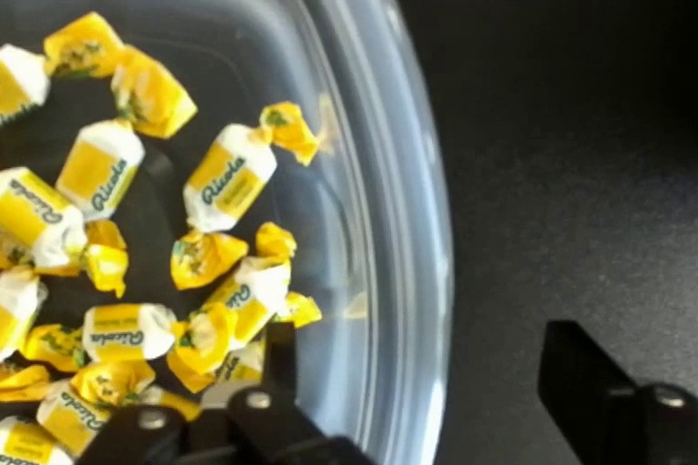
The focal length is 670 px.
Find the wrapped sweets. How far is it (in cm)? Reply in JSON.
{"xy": [28, 213], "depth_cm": 16.0}
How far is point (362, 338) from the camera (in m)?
0.173
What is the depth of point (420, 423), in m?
0.162
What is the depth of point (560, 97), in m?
0.179
